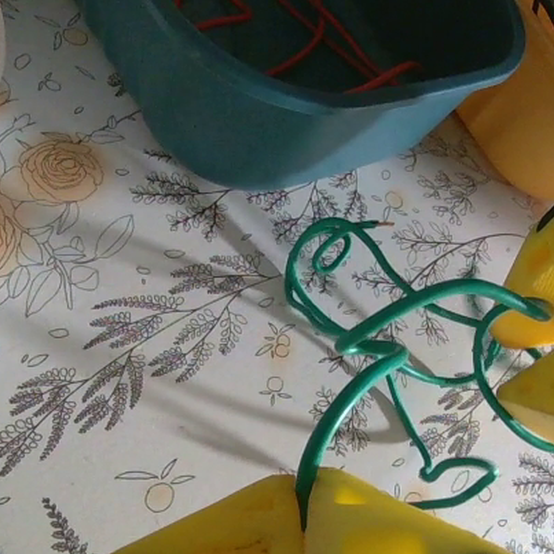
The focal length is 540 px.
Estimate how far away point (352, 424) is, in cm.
18.9
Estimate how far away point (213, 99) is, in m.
0.156
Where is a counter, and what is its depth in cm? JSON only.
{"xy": [58, 389], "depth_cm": 15.6}
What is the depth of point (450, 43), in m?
0.244
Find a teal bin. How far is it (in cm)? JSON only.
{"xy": [264, 128], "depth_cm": 16.3}
